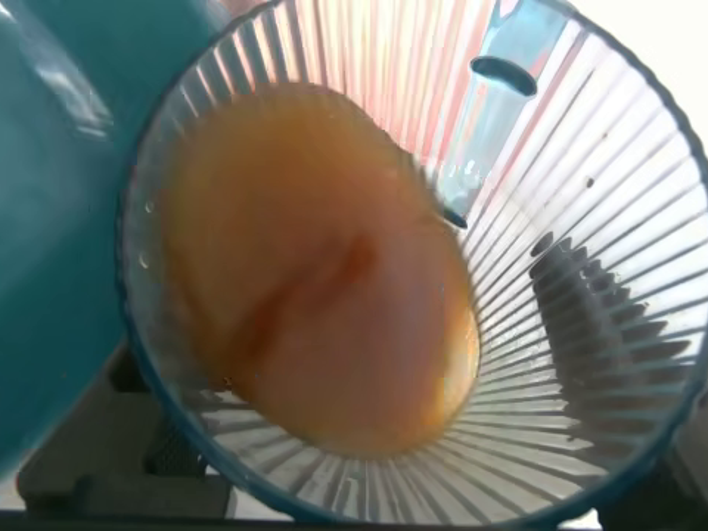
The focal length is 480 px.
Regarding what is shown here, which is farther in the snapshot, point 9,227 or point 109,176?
point 109,176

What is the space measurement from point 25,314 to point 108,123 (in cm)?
9.2

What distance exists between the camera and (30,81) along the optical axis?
0.652 feet

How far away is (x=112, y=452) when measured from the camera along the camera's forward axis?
6.8cm

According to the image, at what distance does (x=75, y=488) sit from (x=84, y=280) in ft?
0.52

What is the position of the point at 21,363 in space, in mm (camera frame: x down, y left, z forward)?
(36, 121, 170)

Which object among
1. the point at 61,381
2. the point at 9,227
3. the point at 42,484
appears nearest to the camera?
the point at 42,484

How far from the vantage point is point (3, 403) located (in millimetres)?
158

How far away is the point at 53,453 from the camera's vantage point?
2.63 inches

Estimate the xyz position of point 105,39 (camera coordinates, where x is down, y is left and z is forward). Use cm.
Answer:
(-9.5, 10.4, 19.8)

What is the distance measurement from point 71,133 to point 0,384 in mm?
110

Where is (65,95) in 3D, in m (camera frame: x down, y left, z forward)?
(-0.074, 0.125, 0.204)

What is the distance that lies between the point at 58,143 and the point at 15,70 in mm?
32

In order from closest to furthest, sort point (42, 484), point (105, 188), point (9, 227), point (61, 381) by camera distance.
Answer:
point (42, 484) → point (61, 381) → point (9, 227) → point (105, 188)

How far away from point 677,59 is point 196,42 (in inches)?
10.56

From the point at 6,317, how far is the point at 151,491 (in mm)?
164

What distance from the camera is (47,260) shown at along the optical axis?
0.20 meters

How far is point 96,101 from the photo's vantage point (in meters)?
0.21

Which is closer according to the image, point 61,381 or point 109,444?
point 109,444

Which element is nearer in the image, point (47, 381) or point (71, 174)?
point (47, 381)

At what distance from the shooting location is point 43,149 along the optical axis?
20.2cm

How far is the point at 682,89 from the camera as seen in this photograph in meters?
0.28

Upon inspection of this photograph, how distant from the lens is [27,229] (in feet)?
0.65
